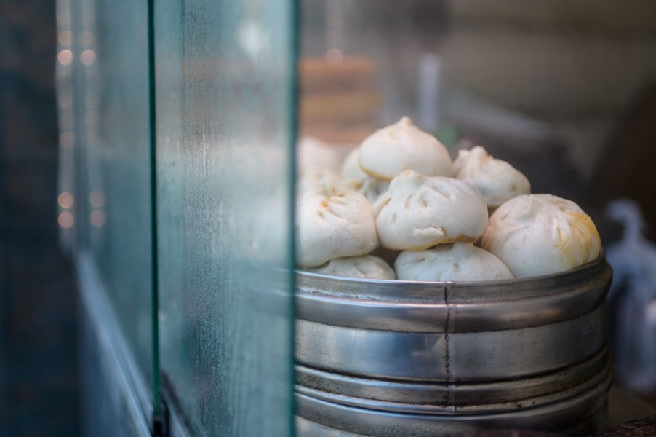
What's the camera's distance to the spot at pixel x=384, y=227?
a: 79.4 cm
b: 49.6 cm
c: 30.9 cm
a
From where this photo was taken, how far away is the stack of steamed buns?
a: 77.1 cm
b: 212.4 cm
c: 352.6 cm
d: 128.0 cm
a
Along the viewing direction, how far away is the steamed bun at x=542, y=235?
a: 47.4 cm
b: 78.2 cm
b
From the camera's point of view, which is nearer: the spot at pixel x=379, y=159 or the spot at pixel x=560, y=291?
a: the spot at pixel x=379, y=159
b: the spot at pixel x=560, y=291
b
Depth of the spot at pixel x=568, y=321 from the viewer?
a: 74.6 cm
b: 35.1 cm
a
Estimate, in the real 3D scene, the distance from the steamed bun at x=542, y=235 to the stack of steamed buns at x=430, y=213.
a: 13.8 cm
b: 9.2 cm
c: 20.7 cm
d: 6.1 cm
b
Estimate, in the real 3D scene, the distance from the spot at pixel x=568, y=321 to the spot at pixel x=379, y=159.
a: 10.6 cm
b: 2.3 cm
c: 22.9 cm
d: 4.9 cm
c
